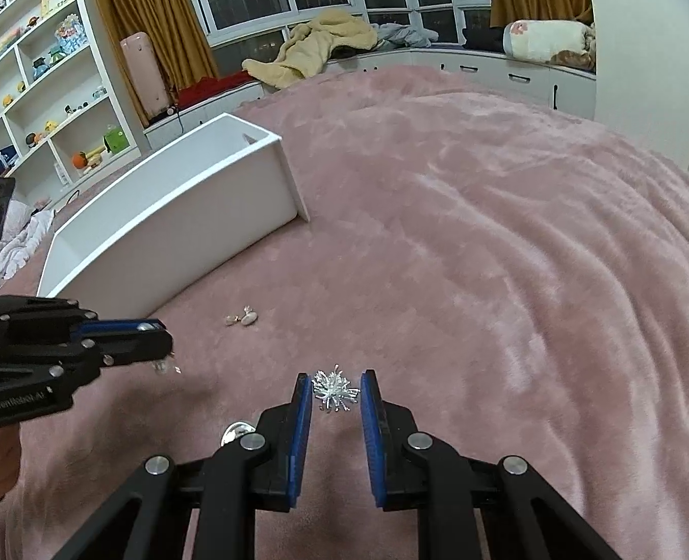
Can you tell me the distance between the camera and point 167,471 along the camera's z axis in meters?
0.059

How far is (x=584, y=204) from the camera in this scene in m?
0.234

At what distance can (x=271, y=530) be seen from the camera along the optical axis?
0.382 feet

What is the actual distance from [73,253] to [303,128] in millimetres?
427

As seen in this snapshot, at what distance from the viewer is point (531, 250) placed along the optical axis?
215mm

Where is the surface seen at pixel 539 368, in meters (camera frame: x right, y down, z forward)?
(0.114, 0.049, 0.151)

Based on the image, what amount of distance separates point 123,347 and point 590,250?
324 millimetres

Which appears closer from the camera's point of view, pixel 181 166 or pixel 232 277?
pixel 232 277

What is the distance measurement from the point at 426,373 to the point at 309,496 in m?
0.093

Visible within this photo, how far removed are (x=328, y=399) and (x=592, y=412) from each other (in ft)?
0.481

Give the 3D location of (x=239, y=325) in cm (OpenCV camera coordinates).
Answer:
(-8.3, 3.5, 23.5)

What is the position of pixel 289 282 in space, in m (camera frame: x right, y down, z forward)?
(-0.045, 0.002, 0.255)

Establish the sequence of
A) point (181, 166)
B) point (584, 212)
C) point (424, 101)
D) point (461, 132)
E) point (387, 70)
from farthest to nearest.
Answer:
point (387, 70) > point (424, 101) > point (461, 132) > point (181, 166) > point (584, 212)

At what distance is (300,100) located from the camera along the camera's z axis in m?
0.580

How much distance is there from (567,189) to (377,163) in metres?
0.228

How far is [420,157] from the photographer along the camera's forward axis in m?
0.370

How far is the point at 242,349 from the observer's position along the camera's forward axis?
21.6cm

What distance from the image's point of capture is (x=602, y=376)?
0.130 metres

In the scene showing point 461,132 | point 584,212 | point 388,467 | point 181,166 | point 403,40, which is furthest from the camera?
point 403,40

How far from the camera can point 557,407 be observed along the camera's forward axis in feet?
0.431

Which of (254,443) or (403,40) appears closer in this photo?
(254,443)

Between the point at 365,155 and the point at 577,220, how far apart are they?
0.888 ft

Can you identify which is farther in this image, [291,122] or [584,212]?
[291,122]
